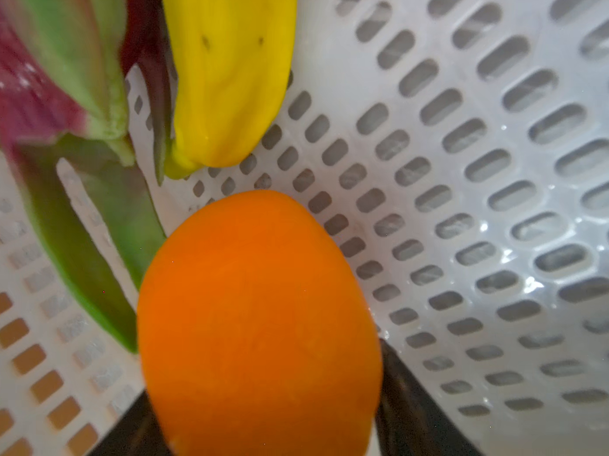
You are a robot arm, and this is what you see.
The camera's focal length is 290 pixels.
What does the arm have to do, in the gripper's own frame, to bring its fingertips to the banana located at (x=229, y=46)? left 12 mm, up 85 mm, forward 14 mm
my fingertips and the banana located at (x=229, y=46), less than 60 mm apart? no
